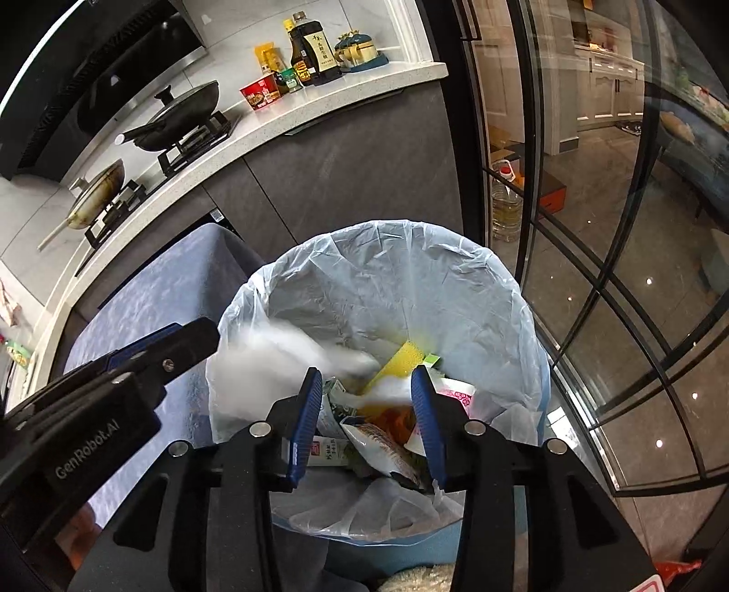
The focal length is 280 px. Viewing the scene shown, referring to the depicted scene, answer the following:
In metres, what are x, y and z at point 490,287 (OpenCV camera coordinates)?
(0.091, -0.014, 0.193)

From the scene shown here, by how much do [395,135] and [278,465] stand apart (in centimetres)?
70.9

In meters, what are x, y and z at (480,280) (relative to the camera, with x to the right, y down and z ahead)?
(0.088, -0.020, 0.206)

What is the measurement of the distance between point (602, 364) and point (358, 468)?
66.5 cm

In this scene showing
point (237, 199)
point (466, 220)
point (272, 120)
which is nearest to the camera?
point (272, 120)

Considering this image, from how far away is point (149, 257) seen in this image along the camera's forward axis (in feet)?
1.962

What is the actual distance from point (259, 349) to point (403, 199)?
0.636 m

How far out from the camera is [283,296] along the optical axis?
263 mm

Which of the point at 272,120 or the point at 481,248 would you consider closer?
the point at 481,248

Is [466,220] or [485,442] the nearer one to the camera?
[485,442]

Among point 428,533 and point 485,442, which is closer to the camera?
point 485,442

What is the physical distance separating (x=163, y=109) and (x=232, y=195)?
15.27 inches

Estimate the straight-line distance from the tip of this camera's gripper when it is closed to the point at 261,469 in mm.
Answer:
72

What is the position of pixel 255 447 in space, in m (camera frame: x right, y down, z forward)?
(-0.031, 0.039, 0.068)

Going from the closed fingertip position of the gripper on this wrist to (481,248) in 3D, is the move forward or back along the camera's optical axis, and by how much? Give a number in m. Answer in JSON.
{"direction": "forward", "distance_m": 0.059}

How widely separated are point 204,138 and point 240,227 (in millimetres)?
358

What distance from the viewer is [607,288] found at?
1.378 ft

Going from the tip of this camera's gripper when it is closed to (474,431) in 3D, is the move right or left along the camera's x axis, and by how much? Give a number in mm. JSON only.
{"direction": "right", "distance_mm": 31}

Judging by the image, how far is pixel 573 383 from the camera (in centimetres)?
68.2

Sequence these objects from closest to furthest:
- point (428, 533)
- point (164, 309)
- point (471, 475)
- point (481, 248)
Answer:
1. point (471, 475)
2. point (428, 533)
3. point (481, 248)
4. point (164, 309)

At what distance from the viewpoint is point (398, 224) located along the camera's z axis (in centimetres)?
23.2

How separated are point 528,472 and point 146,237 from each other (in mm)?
823

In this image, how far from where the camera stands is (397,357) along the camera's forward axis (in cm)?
36.1

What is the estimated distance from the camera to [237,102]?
795 millimetres

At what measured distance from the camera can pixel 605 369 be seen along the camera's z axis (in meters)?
0.519

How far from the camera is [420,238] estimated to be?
22.8cm

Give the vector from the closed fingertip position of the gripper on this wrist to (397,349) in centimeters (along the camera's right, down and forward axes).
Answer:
(4.0, 2.1, 24.1)
